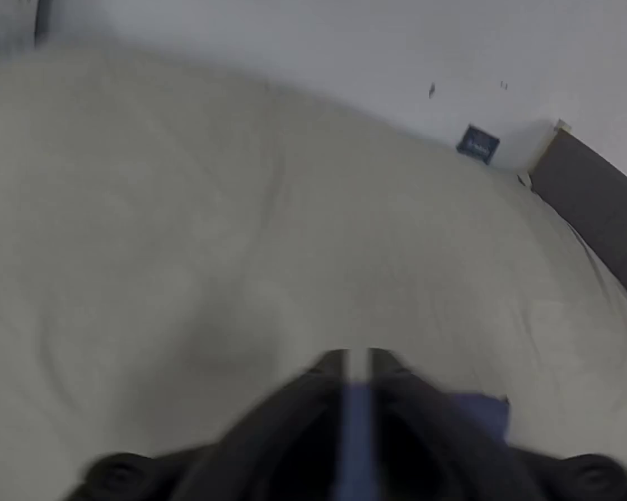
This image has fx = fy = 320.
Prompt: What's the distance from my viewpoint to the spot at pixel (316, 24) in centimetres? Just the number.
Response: 88.6

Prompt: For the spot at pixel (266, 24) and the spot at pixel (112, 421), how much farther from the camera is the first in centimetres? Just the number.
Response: 68.1

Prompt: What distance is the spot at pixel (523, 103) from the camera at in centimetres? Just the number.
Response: 102.4

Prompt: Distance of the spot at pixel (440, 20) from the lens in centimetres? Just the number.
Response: 84.5

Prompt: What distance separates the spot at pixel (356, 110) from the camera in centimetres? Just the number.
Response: 100.7

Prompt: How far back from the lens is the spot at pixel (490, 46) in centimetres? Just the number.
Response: 88.3

